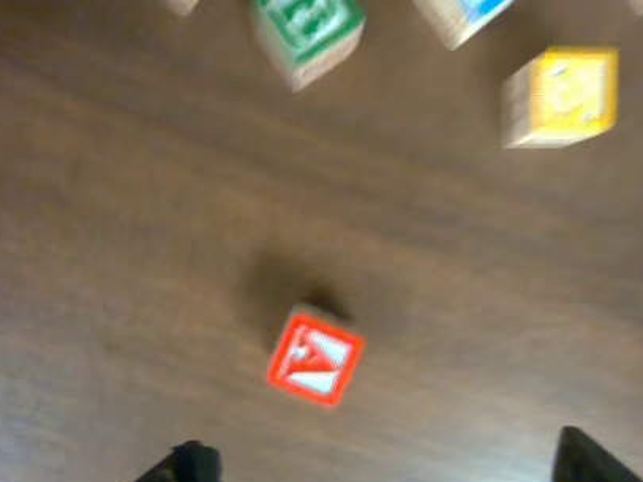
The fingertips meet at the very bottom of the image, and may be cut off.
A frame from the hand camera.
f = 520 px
can u tell if the red-faced cube at pixel (316, 354) is left or right of gripper
Answer: left
Estimate how much forward motion is left before the fingertips draw level with the green-faced cube at pixel (307, 29). I need it in millimeters. No need to be exact.
Answer: 140 mm
Would the gripper have to move left or right to meet the green-faced cube at pixel (307, 29)?
Answer: left
Tell me the up/down offset of the green-faced cube at pixel (307, 29) relative to the end effector's line of sight in the wrist image. I need it in millimeters. No need to be exact.
Answer: 74 mm up
how far do the fingers have to go forward to get to the red-faced cube at pixel (316, 354)
I need it in millimeters. No need to be exact.
Answer: 98 mm
